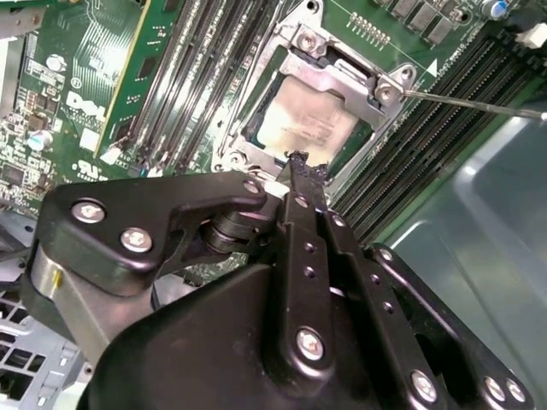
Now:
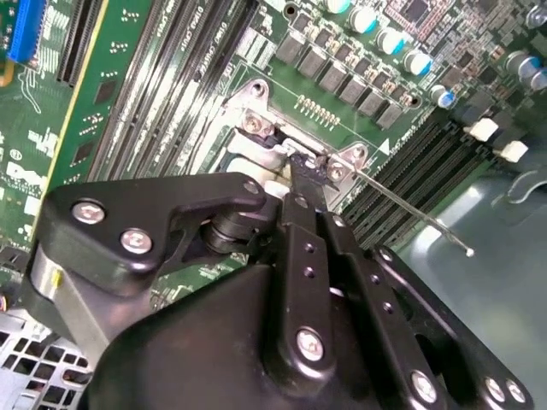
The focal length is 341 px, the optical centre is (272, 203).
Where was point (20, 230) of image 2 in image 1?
[74, 166]
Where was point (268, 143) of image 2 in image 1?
[320, 64]
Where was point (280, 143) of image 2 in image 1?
[332, 64]
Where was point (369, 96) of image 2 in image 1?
[422, 8]
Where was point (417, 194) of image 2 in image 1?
[463, 119]
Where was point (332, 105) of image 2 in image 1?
[383, 22]
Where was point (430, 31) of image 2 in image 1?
out of view
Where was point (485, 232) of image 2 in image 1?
[535, 150]
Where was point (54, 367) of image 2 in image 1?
hidden
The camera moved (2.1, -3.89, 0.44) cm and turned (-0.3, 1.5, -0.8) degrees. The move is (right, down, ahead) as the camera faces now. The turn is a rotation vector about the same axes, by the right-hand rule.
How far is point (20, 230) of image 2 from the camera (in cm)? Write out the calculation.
In image 1: (74, 166)
Lens distortion: small
Without the rotation = (74, 166) rotated by (0.3, -1.5, 0.8) degrees = (62, 161)
Parallax in y = 161 - 230 = -69 px
Pixels from centre = 161 - 203 = -42 px
Depth = (focal length × move down - pixels from centre × move ahead) / parallax = (341 × (-3.89) - (-42) × 0.44) / (-69) = (-1326.49 - (-18.48)) / (-69) = -1308.01 / (-69) = 19.0 cm
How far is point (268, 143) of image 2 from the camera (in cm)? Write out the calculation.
In image 1: (320, 64)
Lens distortion: small
Without the rotation = (320, 64) rotated by (0.3, -1.5, 0.8) degrees = (313, 63)
Parallax in y = 63 - 143 = -80 px
Pixels from centre = 63 - 203 = -140 px
Depth = (focal length × move down - pixels from centre × move ahead) / parallax = (341 × (-3.89) - (-140) × 0.44) / (-80) = (-1326.49 - (-61.6)) / (-80) = -1264.89 / (-80) = 15.8 cm
